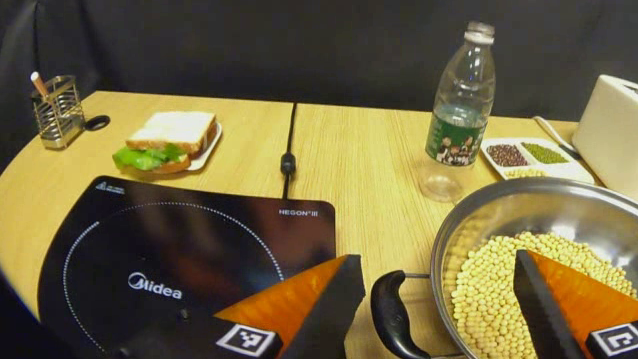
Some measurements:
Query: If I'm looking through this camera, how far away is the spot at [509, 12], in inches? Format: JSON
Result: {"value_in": 17.2}
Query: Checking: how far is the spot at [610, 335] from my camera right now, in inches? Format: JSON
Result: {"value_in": 2.0}
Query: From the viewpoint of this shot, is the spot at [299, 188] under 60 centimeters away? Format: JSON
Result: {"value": true}
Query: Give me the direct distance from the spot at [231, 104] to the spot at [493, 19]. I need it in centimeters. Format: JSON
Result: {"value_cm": 50.9}
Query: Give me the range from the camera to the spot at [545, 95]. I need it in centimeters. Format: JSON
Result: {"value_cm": 54.5}
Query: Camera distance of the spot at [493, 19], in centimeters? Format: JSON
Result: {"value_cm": 45.5}
